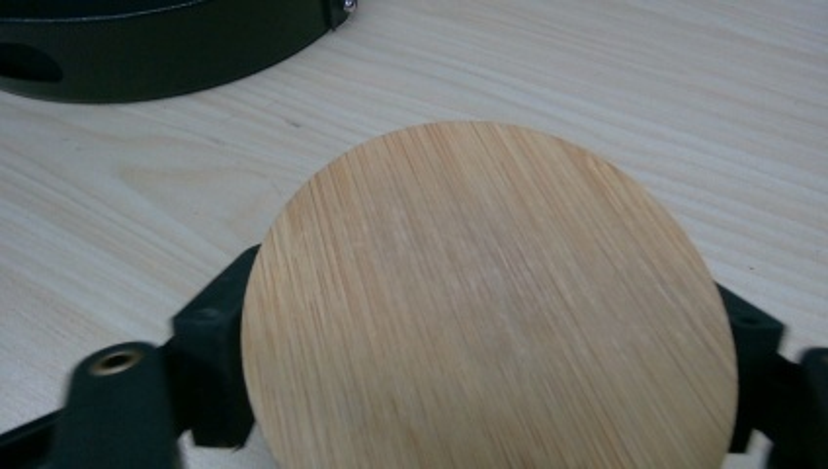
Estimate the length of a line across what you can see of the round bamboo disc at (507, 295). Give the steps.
Physical size ≈ 7.6 cm
Endpoints: (247, 295), (717, 295)
Apparent size = 717 - 247 = 470 px
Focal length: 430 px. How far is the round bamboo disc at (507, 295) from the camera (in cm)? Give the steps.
Distance from the camera = focal length · physical size / apparent size = 430 · 7.6 / 470 = 7.0 cm
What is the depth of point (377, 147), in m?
0.084
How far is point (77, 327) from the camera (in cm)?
14.4
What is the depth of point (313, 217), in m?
0.076
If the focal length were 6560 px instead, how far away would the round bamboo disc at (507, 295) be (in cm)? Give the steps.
Distance from the camera = focal length · physical size / apparent size = 6560 · 7.6 / 470 = 106.1 cm
